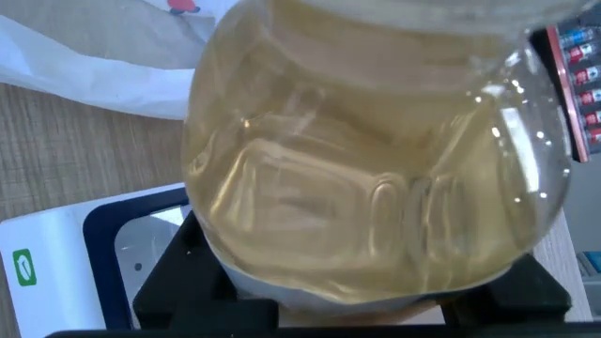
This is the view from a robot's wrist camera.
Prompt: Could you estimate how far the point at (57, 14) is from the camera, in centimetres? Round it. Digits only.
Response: 20

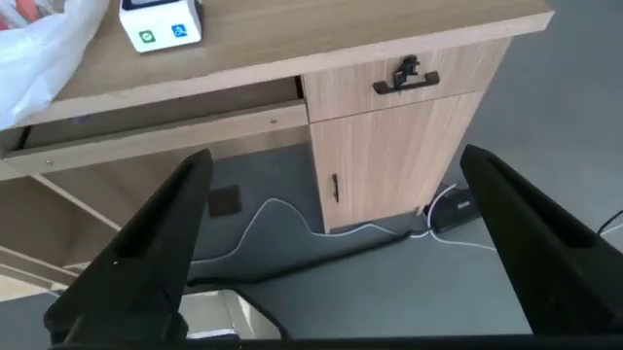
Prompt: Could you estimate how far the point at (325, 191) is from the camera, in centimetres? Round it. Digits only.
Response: 78

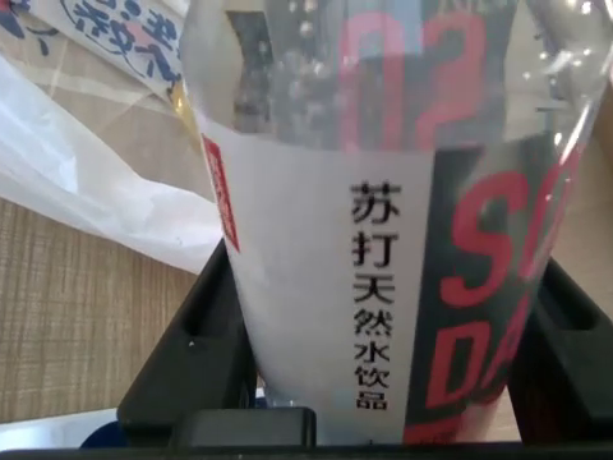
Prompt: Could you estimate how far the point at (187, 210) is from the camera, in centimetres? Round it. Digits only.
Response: 16

